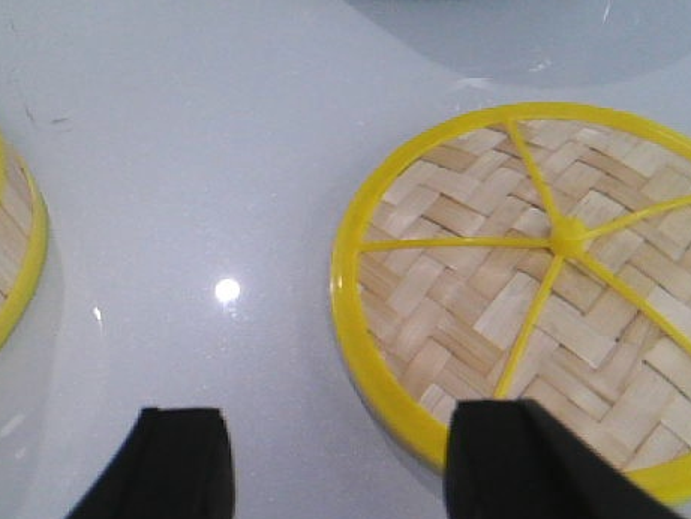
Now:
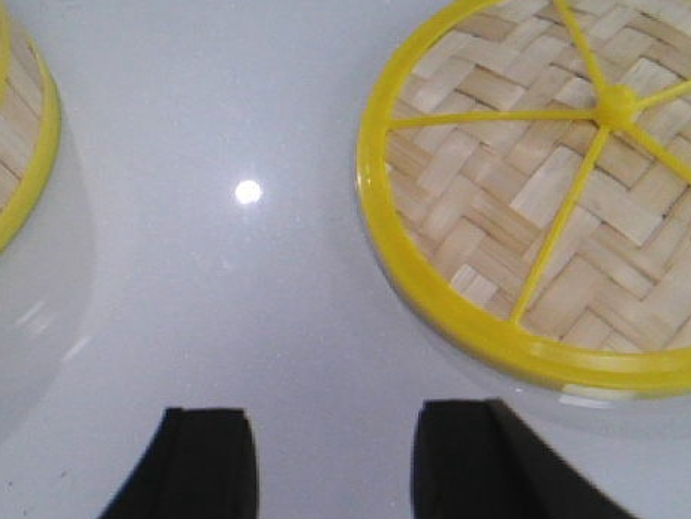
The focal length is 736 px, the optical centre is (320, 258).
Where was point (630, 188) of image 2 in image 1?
[584, 312]
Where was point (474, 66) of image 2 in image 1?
[439, 195]
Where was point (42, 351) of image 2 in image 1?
[18, 468]
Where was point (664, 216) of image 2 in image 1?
[617, 340]
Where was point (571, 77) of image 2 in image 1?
[528, 207]
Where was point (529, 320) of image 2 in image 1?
hidden
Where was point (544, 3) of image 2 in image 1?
[502, 137]
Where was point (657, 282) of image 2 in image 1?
[613, 404]
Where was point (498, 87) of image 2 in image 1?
[461, 215]
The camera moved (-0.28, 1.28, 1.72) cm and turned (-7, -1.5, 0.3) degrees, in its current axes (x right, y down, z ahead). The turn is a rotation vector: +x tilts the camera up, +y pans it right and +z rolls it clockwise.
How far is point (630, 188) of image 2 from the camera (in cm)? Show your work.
Match in image 1: (584, 312)
Lens distortion: small
Without the rotation = (584, 312) rotated by (7, 1.5, -0.3) degrees = (606, 221)
Disparity in y = 221 - 188 = 33 px
Pixels from centre = 221 - 258 = -37 px
Depth = (focal length * move down - pixels from centre * move ahead) / disparity = (736 * 1.28 - (-37) * 1.72) / 33 = (942.08 - (-63.64)) / 33 = 1005.72 / 33 = 30.5 cm
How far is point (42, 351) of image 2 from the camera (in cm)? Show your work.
Match in image 1: (18, 468)
Lens distortion: small
Without the rotation = (18, 468) rotated by (7, 1.5, -0.3) degrees = (49, 373)
Disparity in y = 373 - 351 = 22 px
Pixels from centre = 373 - 258 = 115 px
Depth = (focal length * move down - pixels from centre * move ahead) / disparity = (736 * 1.28 - 115 * 1.72) / 22 = (942.08 - 197.8) / 22 = 744.28 / 22 = 33.8 cm
